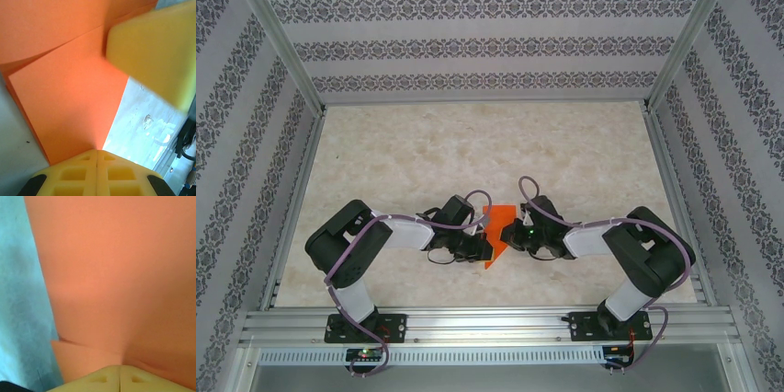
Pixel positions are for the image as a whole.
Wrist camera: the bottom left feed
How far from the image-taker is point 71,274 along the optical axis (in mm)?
106

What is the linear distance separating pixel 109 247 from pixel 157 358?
0.125 ft

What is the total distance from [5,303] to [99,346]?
0.112 metres

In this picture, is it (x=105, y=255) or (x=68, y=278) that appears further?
(x=68, y=278)

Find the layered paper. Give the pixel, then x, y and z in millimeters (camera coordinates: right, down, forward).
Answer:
(153, 237), at (15, -15, 70)

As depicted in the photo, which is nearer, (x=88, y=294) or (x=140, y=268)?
(x=140, y=268)

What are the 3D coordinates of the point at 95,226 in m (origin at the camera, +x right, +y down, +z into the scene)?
(-0.001, -0.023, 0.087)

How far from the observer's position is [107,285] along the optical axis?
8.9 centimetres

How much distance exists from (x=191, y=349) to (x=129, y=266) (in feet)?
0.099

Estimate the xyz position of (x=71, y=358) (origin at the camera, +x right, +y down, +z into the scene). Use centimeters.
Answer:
(-1.2, 2.8, 11.7)

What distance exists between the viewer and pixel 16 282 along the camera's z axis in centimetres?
16.2

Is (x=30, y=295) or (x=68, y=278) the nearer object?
(x=68, y=278)

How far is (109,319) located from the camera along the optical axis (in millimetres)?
93

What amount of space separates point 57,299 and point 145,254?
0.058 metres

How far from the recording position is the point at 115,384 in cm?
7.6

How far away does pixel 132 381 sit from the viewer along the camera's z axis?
0.078 m

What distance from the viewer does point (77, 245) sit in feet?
0.321

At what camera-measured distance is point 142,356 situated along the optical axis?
3.30 inches
